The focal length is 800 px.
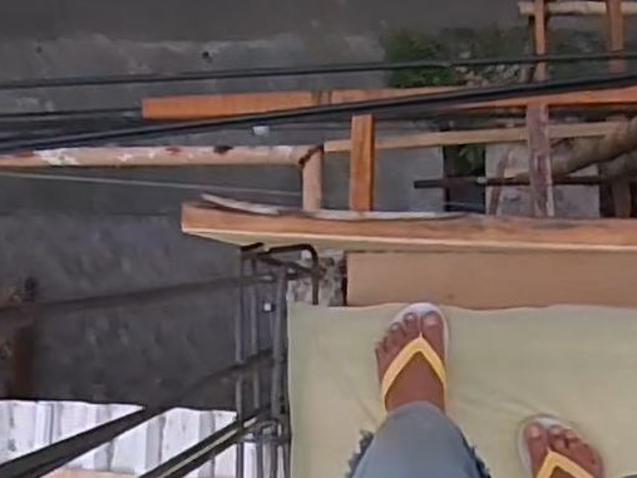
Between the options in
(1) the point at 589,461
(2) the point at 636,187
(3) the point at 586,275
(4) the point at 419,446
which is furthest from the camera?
(2) the point at 636,187

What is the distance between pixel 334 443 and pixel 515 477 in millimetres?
292

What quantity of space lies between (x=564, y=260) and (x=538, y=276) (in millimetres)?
64

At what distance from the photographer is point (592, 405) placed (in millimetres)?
1201

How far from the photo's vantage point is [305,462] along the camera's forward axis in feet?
4.304

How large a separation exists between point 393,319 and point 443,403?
152mm

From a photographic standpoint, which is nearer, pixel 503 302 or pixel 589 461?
pixel 589 461

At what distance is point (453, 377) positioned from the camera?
1.274 metres

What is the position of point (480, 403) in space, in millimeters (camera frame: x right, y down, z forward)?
(257, 260, 1257)

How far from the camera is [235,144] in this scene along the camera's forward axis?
8.751 ft

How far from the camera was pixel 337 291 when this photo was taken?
167.1 centimetres

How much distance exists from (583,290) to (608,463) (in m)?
0.441

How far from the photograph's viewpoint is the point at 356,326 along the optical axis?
129.1 centimetres

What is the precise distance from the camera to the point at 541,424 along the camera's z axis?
4.009 ft

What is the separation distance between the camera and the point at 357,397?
4.245 ft

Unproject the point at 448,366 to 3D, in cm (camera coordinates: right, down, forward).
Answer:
(20.7, 20.4, 127.2)

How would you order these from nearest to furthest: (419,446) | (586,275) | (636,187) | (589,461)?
(419,446) → (589,461) → (586,275) → (636,187)

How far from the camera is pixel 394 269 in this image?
1.635m

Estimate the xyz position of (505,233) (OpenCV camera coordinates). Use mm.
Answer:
(264, -7, 1117)

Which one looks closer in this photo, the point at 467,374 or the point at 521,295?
the point at 467,374

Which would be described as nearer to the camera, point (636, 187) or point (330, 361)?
point (330, 361)

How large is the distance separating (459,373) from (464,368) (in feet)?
0.037

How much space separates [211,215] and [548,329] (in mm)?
547
